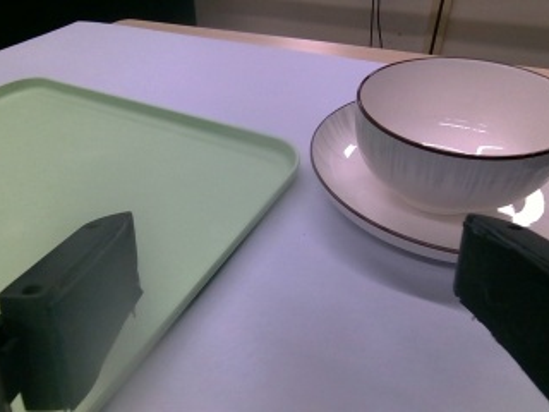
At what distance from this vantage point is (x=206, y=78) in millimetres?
429

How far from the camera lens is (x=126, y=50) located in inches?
20.63

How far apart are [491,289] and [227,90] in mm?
362

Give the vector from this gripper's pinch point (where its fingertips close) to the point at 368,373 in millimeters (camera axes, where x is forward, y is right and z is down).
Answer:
(60, 38, 70)

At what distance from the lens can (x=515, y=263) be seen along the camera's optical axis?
0.077m

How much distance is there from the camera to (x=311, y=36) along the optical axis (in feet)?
5.535

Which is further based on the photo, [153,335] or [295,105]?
[295,105]

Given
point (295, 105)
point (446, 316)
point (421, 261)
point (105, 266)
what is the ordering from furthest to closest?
point (295, 105) > point (421, 261) > point (446, 316) > point (105, 266)

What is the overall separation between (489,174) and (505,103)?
0.087m

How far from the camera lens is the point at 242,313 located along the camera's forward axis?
0.198 meters

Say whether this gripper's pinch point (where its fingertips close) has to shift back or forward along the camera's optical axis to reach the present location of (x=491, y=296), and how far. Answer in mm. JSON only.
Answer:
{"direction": "back", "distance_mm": 29}

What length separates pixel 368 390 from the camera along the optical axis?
0.167 meters

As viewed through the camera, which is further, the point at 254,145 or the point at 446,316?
the point at 254,145

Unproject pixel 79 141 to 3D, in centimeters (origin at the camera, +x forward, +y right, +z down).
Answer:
(33.0, -17.6, -5.8)

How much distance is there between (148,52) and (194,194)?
1.112 ft

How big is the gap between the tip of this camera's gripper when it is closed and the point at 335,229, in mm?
132

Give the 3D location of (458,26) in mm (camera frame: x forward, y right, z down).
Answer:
(1359, 664, -647)

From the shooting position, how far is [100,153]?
0.313 meters

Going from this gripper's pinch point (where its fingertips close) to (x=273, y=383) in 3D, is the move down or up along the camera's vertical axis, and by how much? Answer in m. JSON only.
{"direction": "down", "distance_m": 0.075}

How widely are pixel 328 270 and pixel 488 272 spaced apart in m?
0.135

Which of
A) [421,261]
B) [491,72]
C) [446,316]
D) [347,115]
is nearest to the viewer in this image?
[446,316]

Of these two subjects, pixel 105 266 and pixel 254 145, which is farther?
pixel 254 145

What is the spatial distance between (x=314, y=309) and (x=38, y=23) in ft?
3.464

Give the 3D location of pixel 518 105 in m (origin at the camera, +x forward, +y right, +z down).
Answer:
(0.231, 0.149, -0.061)

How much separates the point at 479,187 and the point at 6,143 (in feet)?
1.261

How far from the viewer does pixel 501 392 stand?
0.164 m

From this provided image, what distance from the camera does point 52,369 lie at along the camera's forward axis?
2.39 inches
